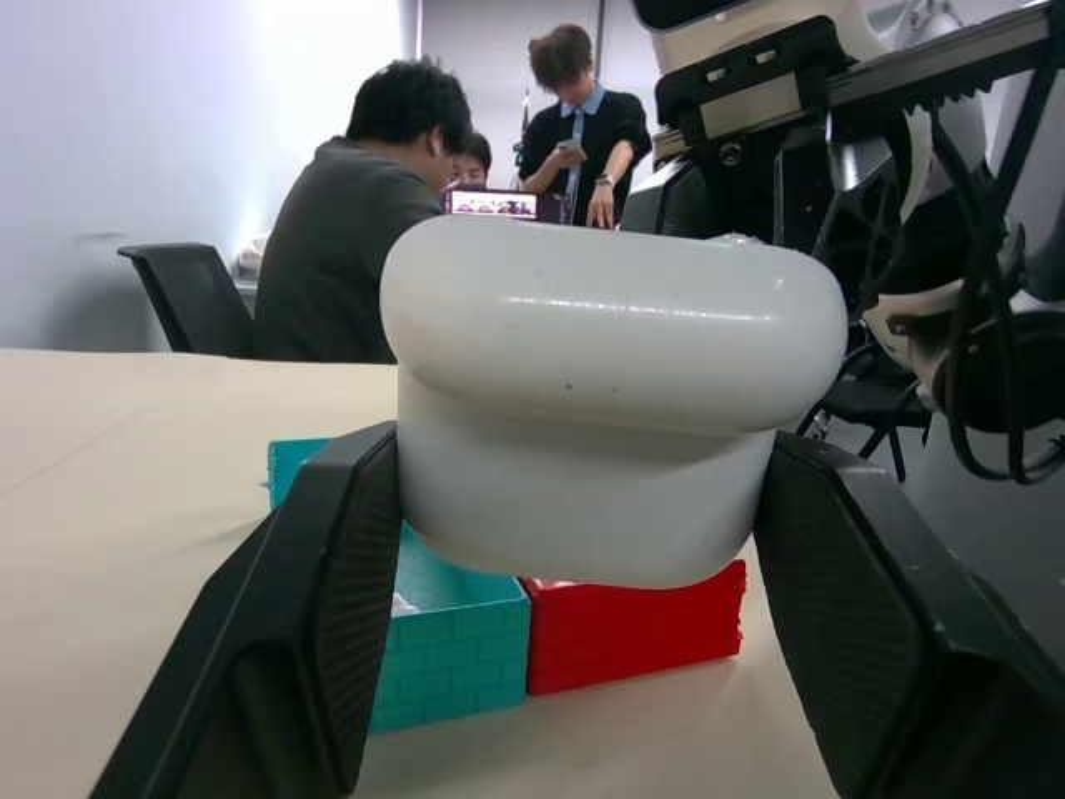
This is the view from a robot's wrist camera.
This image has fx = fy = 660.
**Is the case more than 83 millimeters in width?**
no

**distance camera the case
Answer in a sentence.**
I'd say 75 millimeters.

